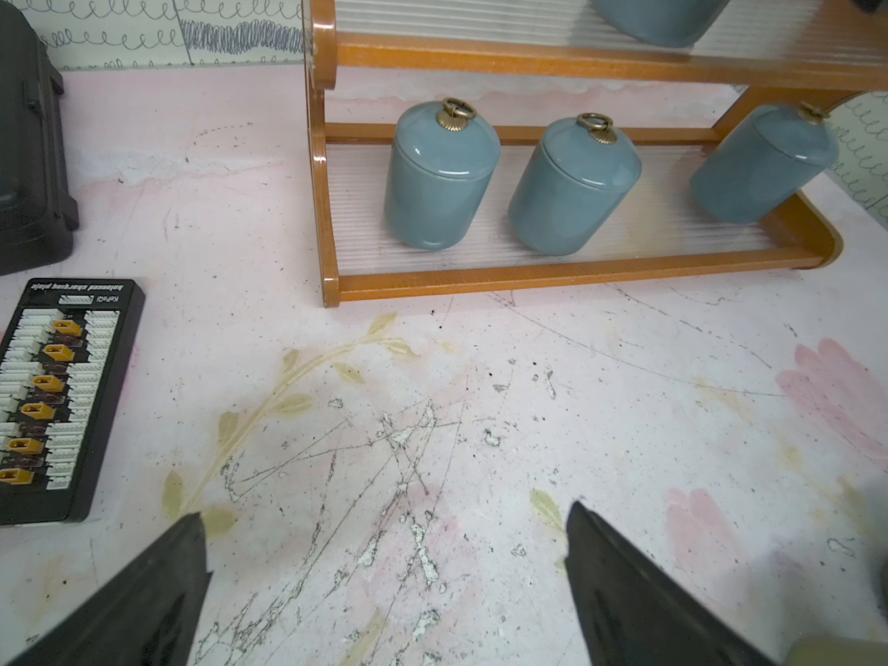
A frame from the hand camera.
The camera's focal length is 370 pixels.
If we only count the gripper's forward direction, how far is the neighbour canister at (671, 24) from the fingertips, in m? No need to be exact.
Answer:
About 0.21 m
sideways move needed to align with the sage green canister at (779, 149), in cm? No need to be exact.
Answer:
Right by 33 cm
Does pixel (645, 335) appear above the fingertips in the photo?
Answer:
Yes
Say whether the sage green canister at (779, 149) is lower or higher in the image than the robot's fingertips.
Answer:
Higher
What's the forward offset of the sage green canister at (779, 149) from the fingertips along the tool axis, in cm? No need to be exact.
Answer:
About 28 cm
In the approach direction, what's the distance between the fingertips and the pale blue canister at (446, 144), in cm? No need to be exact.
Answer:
About 20 cm
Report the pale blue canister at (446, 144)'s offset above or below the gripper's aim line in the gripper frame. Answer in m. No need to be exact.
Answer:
Up by 0.08 m
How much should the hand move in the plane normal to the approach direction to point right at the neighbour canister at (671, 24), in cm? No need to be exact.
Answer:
Right by 17 cm, up by 14 cm
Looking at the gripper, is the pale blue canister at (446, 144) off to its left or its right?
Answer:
Right
